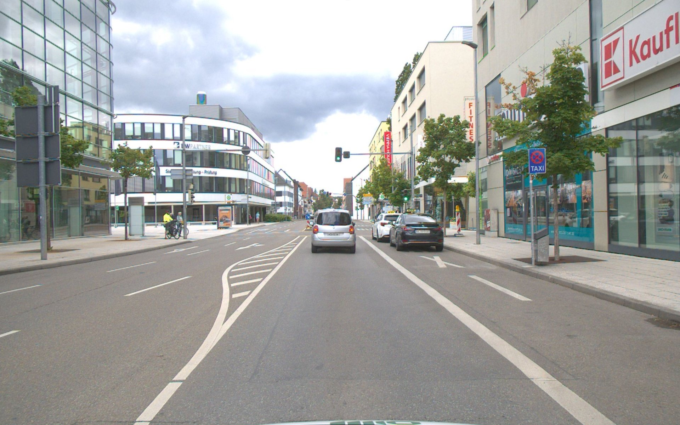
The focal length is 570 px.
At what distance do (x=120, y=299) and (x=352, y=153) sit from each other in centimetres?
3411

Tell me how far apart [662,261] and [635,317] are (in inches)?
270

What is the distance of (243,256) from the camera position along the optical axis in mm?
19522

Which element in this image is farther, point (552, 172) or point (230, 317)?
point (552, 172)

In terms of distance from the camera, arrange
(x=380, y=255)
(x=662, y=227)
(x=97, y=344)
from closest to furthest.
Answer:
1. (x=97, y=344)
2. (x=662, y=227)
3. (x=380, y=255)

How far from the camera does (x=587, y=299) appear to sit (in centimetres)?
1000

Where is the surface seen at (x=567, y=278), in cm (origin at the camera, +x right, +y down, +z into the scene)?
(469, 139, 1210)

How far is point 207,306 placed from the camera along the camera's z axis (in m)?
8.85

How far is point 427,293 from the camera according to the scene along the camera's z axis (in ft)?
35.2

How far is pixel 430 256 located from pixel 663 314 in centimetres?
1124

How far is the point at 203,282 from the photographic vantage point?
39.8 ft

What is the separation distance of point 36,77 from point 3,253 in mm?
11810

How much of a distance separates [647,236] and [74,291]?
15.8 meters

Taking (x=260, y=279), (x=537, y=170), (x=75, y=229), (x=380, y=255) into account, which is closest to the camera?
(x=260, y=279)

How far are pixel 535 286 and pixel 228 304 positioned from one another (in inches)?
248

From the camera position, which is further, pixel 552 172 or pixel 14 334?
pixel 552 172

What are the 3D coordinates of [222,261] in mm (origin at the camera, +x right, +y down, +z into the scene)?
(-3842, 1547, 17804)

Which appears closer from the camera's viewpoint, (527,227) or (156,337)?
(156,337)

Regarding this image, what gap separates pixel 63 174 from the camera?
68.2ft

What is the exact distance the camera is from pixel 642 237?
15.9m

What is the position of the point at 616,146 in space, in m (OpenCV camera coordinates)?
(7.44, -1.64, 15.70)

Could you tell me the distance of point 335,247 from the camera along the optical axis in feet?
69.1

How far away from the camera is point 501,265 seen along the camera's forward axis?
16.3 meters
